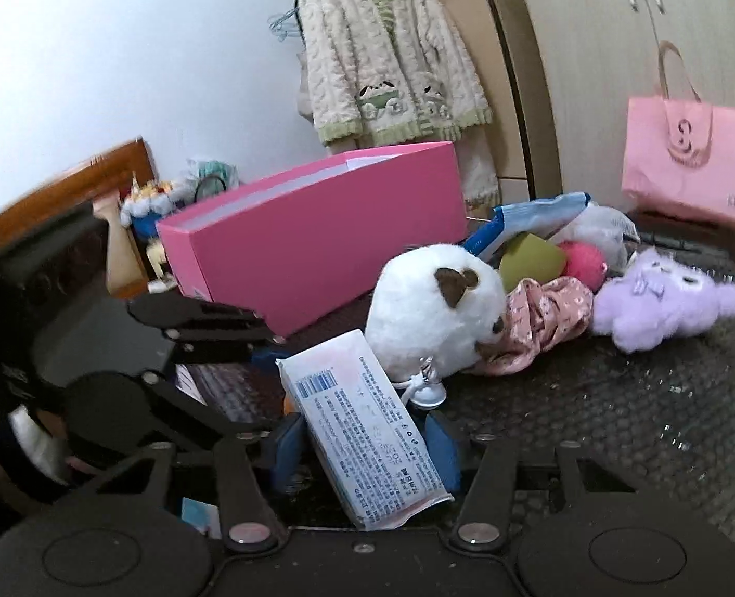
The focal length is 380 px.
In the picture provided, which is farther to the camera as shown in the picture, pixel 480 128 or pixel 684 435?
pixel 480 128

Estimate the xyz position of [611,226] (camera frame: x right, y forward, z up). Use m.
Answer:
(0.185, 0.250, 0.059)

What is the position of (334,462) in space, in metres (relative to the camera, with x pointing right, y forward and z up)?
(-0.011, 0.124, -0.056)

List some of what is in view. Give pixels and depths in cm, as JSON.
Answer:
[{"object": "white tissue pack", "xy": [364, 431], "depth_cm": 13.2}, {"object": "pink ball", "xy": [585, 262], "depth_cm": 23.4}, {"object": "open pink box", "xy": [317, 244], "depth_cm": 31.6}, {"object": "green ball", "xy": [530, 260], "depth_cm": 23.0}, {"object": "purple plush", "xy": [666, 307], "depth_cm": 17.0}, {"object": "floral cloth", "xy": [551, 317], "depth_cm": 19.4}]

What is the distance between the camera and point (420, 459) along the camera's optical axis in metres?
0.125

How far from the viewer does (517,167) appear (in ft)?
3.985

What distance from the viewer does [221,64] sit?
131.4 cm

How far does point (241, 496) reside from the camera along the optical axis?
6.6cm

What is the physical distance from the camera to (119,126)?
1.192 m

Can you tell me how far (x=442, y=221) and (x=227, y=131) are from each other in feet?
4.459

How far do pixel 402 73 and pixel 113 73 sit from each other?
3.730ft

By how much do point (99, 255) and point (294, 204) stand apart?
155 mm

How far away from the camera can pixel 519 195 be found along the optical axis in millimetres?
1259

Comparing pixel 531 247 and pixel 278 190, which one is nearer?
pixel 531 247

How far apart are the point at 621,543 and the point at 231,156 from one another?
1.670 metres

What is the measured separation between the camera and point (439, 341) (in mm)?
183

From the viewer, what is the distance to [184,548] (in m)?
0.046

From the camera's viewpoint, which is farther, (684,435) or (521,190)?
(521,190)
